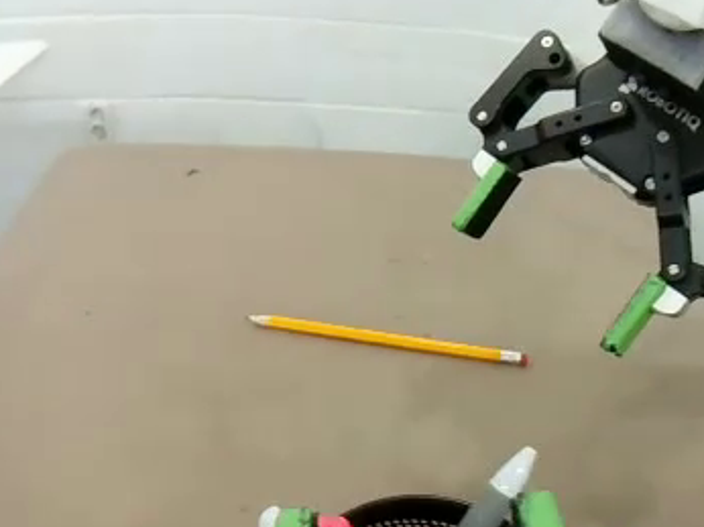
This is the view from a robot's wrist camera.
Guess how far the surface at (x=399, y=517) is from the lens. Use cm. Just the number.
22.6
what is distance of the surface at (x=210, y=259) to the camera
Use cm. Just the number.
52.8
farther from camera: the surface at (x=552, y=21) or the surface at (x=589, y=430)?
surface at (x=552, y=21)
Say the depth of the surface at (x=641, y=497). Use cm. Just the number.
36.1
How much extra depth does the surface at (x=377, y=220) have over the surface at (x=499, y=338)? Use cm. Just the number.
12.7
